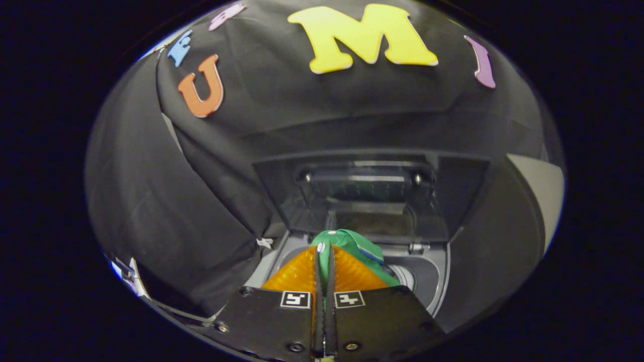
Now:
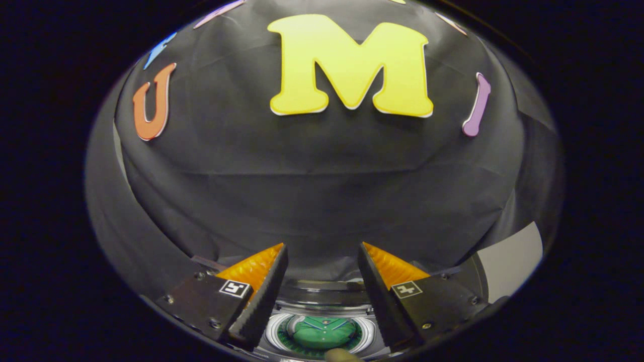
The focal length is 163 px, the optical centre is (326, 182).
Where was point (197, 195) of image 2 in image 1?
[255, 153]
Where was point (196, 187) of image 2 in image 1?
[255, 146]
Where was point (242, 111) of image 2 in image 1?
[289, 76]
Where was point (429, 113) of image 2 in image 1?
[436, 62]
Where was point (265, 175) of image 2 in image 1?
[316, 123]
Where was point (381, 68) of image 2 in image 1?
[383, 34]
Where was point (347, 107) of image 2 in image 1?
[368, 62]
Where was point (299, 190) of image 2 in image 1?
[346, 132]
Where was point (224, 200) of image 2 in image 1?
[280, 153]
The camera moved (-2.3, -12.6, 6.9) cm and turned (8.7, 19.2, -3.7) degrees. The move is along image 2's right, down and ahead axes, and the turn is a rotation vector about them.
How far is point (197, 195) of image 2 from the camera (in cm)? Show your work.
In image 1: (255, 153)
Lens distortion: too large to triangulate
Depth by eye: about 42.4 cm
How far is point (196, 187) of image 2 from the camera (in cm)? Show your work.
In image 1: (255, 146)
Lens distortion: too large to triangulate
Depth by eye: about 40.5 cm
